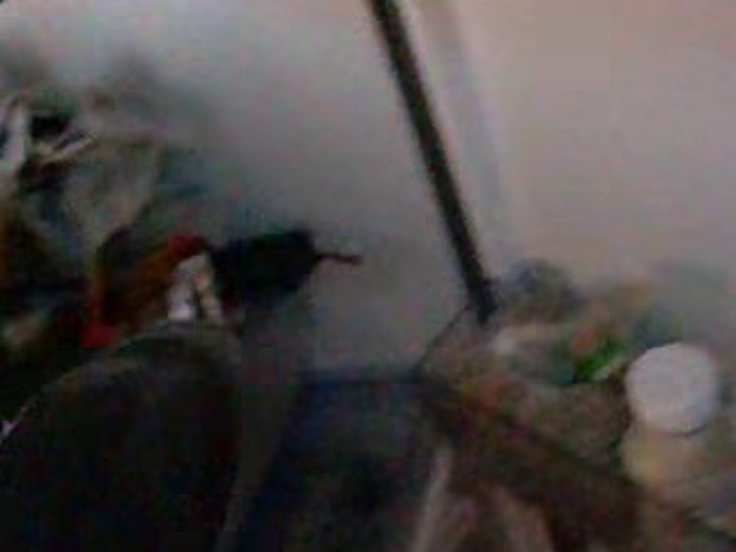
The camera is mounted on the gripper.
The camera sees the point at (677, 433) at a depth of 18.2 in.
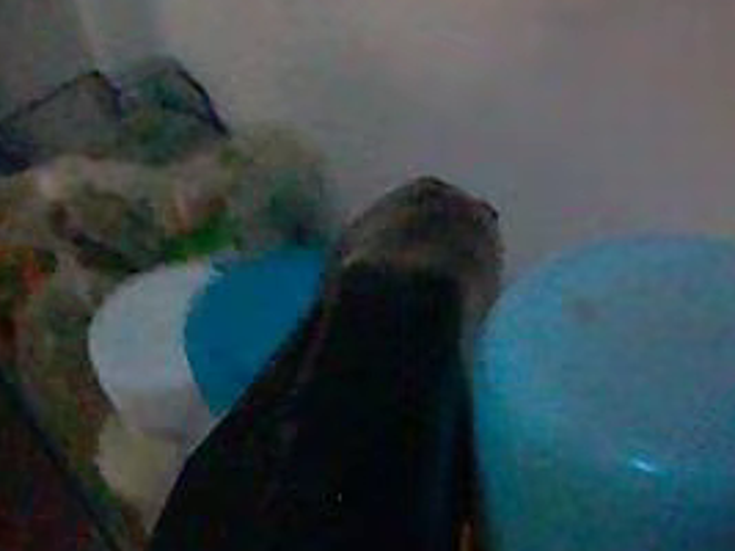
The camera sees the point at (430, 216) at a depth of 3.3 in.
